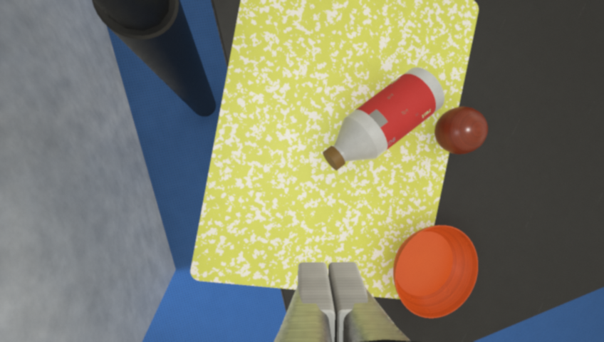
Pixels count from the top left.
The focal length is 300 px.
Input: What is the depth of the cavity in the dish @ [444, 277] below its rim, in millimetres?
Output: 32
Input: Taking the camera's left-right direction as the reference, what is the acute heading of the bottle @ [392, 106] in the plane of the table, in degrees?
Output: 36
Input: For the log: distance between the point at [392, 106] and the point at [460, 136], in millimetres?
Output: 109
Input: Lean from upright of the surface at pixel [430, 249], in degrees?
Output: 90
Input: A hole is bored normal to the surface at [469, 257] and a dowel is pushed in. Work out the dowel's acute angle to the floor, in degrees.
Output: 23
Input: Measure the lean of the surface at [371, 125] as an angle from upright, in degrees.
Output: 70
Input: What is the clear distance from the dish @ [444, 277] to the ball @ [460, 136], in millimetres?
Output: 103
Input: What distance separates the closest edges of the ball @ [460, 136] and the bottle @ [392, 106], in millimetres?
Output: 16
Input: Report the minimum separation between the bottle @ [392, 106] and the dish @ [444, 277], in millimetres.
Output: 125
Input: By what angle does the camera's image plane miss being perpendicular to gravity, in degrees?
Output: 14
